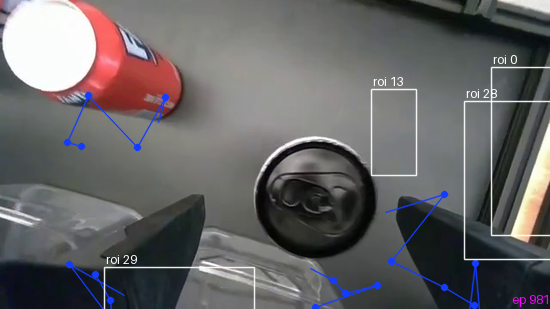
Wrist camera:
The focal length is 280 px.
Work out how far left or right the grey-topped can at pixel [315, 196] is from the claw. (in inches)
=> About 0.3 inches to the right.
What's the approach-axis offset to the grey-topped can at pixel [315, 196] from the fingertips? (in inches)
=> 0.5 inches in the pointing direction.
